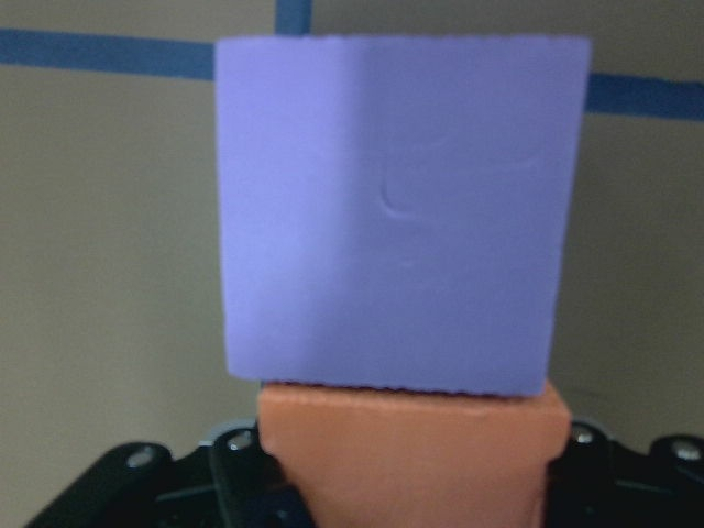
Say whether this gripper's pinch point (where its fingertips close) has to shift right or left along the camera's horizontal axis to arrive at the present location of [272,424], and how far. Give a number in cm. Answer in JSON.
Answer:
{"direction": "left", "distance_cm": 2.9}

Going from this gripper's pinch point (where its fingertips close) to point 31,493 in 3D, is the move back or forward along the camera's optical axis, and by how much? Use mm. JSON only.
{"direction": "forward", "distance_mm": 35}

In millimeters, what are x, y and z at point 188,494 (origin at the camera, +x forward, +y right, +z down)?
(93, -31, 42)

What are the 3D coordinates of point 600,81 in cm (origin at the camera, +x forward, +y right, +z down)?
(13.7, 6.4, -4.8)

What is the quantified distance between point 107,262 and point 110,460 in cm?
8.1

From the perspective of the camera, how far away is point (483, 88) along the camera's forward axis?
0.264 feet

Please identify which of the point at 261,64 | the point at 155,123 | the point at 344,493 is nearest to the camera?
the point at 261,64

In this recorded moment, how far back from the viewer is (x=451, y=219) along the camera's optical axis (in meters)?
0.086

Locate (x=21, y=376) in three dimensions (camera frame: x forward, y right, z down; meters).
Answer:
(0.181, -0.120, 0.040)

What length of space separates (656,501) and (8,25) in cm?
20.0

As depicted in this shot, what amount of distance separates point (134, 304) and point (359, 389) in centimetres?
10.1

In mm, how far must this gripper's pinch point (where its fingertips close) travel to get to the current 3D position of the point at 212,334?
63

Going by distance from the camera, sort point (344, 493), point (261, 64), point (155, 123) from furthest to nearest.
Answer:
point (155, 123), point (344, 493), point (261, 64)

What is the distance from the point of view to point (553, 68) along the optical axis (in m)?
0.079

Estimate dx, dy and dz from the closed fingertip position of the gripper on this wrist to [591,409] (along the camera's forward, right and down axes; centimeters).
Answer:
(0.3, 6.1, 0.8)

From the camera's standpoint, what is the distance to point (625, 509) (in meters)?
0.094

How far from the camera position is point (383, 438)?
10.0cm

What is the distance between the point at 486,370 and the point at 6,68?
16.2 cm

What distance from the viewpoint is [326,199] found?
3.42 inches

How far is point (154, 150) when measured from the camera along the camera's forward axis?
0.507 ft

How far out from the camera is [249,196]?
8.8 centimetres

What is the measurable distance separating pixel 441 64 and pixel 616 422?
13.4 cm

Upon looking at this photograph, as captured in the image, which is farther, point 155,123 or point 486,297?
point 155,123

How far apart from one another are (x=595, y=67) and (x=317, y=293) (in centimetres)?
10.1

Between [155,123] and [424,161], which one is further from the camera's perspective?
[155,123]

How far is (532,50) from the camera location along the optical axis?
7.9 cm

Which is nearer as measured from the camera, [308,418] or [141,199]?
[308,418]
